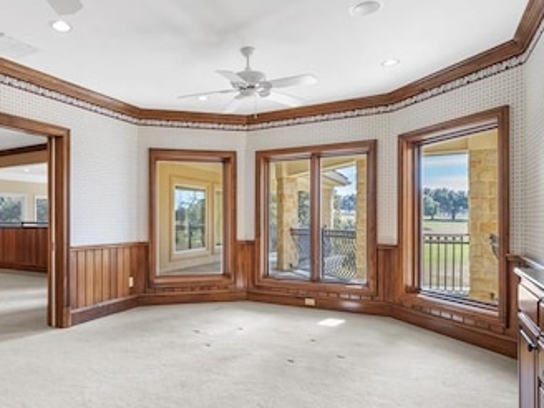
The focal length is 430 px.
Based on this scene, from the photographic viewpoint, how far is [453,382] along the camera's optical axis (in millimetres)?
3374

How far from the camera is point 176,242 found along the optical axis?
28.2 feet

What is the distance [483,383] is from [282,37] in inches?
117

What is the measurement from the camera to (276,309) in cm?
570

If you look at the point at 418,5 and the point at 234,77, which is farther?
the point at 234,77

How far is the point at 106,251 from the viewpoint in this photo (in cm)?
504

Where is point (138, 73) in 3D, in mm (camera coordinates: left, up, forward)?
(1380, 1323, 4293)

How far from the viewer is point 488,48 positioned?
4288mm

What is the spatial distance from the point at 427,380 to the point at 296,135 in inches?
142

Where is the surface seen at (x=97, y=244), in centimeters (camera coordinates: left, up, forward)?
(211, -49, 491)

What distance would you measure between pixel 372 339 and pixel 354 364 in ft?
2.75

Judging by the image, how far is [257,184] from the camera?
6.19 metres

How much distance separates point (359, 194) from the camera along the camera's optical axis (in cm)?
614

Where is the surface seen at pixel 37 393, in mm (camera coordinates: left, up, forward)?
(1596, -1296, 2674)

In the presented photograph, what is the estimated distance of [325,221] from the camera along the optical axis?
6.42 metres

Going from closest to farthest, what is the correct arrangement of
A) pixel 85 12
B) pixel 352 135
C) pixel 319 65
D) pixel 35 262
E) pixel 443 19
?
1. pixel 85 12
2. pixel 443 19
3. pixel 319 65
4. pixel 352 135
5. pixel 35 262

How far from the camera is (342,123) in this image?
5.88 meters

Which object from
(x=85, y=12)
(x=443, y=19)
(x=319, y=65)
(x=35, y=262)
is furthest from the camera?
(x=35, y=262)

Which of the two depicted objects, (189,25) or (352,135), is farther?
(352,135)

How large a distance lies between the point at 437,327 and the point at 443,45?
8.98 feet

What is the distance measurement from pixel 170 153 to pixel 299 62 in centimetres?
239

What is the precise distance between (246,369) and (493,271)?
3.64 m

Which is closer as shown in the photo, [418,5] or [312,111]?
[418,5]
